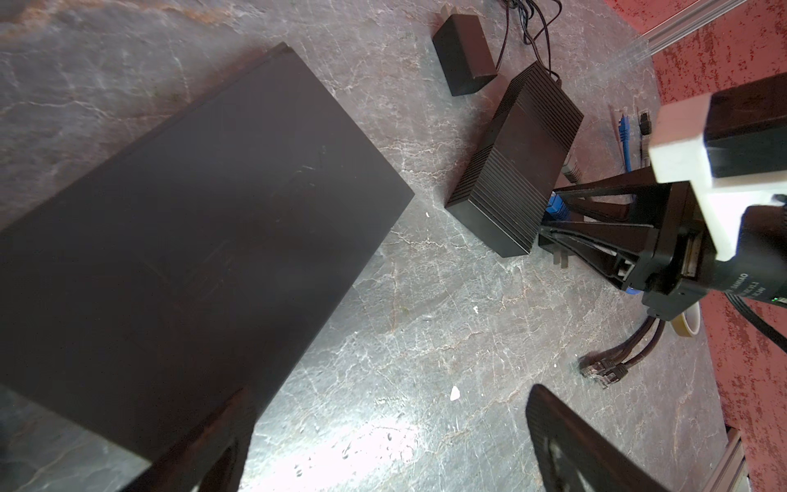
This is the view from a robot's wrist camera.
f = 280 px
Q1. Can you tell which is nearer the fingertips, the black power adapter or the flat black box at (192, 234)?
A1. That would be the flat black box.

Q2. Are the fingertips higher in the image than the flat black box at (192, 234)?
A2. No.

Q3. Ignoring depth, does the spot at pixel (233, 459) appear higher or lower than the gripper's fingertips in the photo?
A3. In the photo, the spot at pixel (233, 459) appears lower than the gripper's fingertips.

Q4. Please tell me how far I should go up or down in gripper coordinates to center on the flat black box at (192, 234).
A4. It's 4.1 cm up in the gripper's frame.

